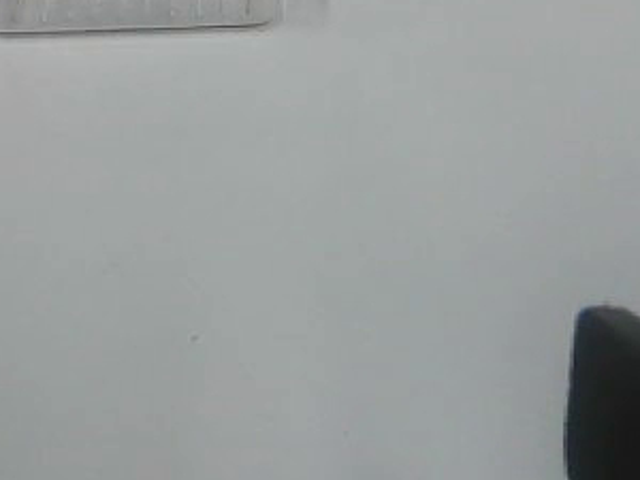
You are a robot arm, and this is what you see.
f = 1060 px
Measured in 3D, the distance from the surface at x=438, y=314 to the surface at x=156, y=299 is 96 mm.
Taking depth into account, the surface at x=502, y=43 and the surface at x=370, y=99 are 59 mm apart.
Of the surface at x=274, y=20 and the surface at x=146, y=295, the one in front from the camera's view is the surface at x=146, y=295.
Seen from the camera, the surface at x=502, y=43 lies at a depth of 427 mm.
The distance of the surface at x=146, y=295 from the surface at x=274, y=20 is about 132 mm.
